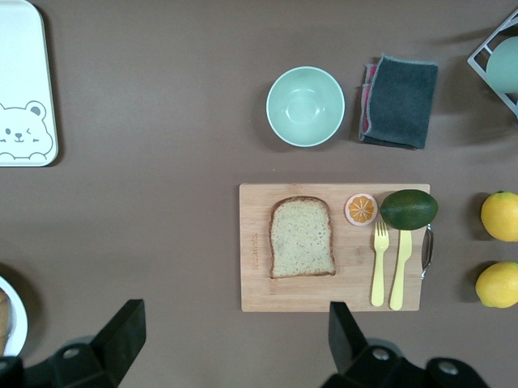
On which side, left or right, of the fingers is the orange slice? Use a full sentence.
The orange slice is positioned to the gripper's right.
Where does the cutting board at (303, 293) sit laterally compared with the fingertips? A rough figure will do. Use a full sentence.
To line the gripper up with the cutting board, it needs to move 92 mm right.
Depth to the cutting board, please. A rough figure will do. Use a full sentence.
The cutting board has a depth from the camera of 575 mm.
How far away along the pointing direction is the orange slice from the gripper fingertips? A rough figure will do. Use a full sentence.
The forward offset of the orange slice from the gripper's fingertips along the approach axis is 380 mm.
